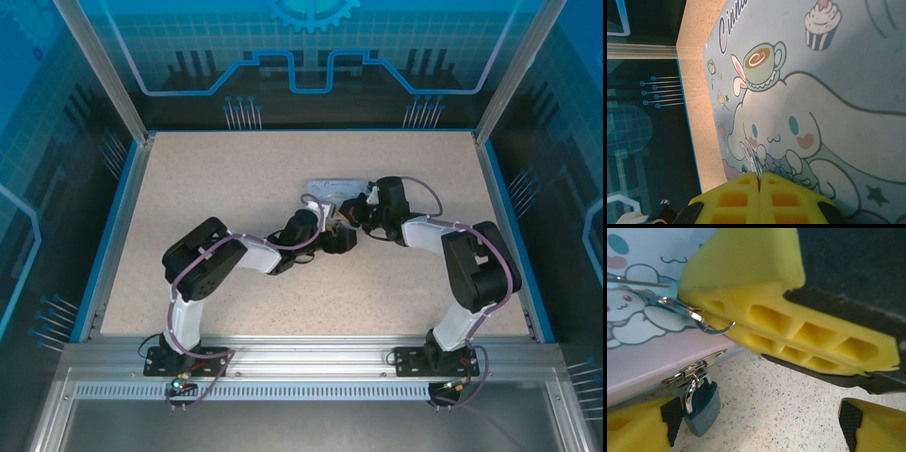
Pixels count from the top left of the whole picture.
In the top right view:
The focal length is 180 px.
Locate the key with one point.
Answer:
(754, 161)

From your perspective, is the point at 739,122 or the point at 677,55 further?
the point at 677,55

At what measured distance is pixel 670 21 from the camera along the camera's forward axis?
0.577 m

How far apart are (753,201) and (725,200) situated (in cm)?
1.4

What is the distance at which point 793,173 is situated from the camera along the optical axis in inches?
3.42

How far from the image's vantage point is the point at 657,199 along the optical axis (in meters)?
0.654

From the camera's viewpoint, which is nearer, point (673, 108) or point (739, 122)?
point (739, 122)

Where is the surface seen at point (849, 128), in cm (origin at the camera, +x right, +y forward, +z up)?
(3.2, 6.3, -0.5)

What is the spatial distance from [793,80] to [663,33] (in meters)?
0.706

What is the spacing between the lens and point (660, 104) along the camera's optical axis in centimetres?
70.5

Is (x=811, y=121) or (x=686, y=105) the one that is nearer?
(x=811, y=121)

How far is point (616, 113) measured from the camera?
2.077 ft

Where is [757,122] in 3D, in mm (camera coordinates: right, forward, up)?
(0, 107, -5)

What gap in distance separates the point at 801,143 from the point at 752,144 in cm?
4.3

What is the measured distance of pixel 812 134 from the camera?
7.6 cm

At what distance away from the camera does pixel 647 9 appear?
19.95 inches

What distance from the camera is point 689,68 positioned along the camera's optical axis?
0.543m

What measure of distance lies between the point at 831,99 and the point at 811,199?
3.6 cm
